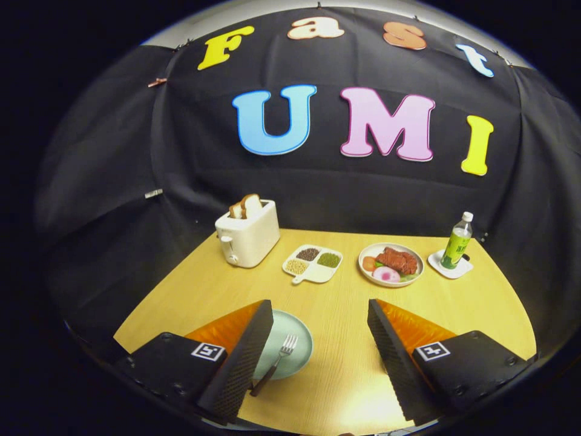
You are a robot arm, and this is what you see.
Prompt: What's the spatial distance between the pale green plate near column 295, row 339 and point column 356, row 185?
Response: 0.63 m

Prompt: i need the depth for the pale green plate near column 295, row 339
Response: 0.34 m

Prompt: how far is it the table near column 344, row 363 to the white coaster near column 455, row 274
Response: 0.45 m

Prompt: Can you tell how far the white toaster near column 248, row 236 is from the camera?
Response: 0.57 m

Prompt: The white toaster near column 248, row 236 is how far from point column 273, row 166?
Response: 0.36 m

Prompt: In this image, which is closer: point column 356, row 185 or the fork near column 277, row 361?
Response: the fork near column 277, row 361

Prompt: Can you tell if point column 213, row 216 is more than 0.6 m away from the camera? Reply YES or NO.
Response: YES

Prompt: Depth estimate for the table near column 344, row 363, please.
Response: 0.26 m

